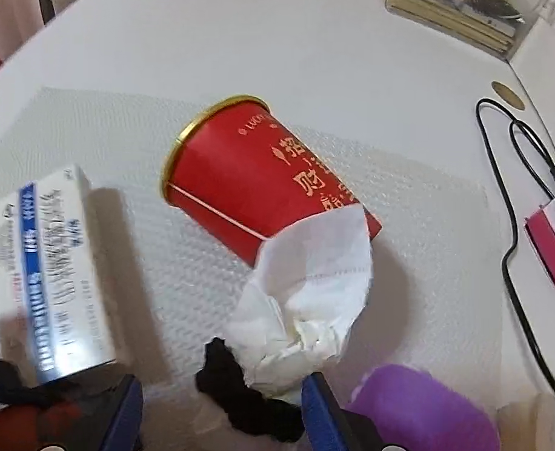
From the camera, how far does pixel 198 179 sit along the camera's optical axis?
0.467 ft

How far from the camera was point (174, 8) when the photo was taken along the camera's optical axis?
345 millimetres

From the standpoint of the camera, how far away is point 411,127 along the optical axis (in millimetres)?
271

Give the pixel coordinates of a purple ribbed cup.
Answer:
[433, 421]

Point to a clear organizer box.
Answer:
(461, 1)

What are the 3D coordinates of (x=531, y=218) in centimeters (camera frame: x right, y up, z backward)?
(19.1, 1.5, -23.4)

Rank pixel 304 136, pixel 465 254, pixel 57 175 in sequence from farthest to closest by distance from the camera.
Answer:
1. pixel 304 136
2. pixel 465 254
3. pixel 57 175

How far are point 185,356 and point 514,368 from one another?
0.183 metres

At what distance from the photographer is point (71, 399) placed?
4.67 inches

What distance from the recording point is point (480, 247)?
0.710 feet

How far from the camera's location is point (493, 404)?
0.524 feet

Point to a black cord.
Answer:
(511,231)

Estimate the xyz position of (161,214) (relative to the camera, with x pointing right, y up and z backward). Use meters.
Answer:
(-0.061, 0.007, -0.191)

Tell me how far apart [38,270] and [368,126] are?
8.96 inches

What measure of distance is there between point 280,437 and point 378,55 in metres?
0.340

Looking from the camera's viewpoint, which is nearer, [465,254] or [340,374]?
[340,374]

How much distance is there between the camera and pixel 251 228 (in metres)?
0.139

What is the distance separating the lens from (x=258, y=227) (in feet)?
0.452

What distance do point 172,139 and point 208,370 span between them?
152 mm

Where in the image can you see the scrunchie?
(249,407)

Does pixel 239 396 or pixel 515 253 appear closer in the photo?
pixel 239 396
